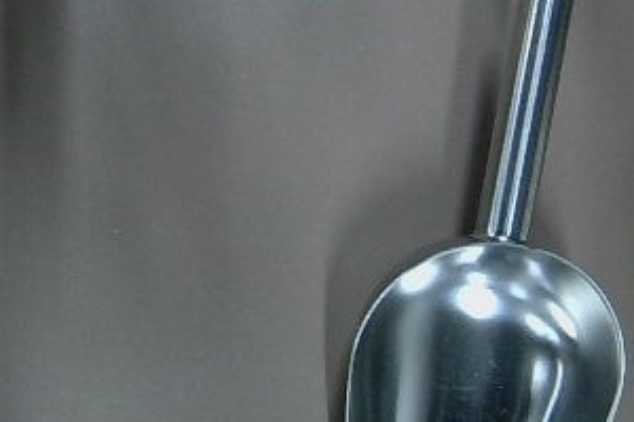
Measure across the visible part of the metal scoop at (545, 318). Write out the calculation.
Actual span ≈ 7.9 cm
Opposite edges: (414, 266), (622, 349)
Span in the image = √((622 − 414)² + (349 − 266)²) = 224 px
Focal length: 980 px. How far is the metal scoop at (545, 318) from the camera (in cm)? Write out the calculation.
Depth = focal length × actual span ÷ span in the image = 980 × 7.9 ÷ 224 = 34.6 cm
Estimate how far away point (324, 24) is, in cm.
38.1
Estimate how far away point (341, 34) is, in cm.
38.2
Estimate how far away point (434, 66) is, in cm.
38.4
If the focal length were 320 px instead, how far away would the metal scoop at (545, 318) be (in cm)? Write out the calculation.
Depth = focal length × actual span ÷ span in the image = 320 × 7.9 ÷ 224 = 11.3 cm
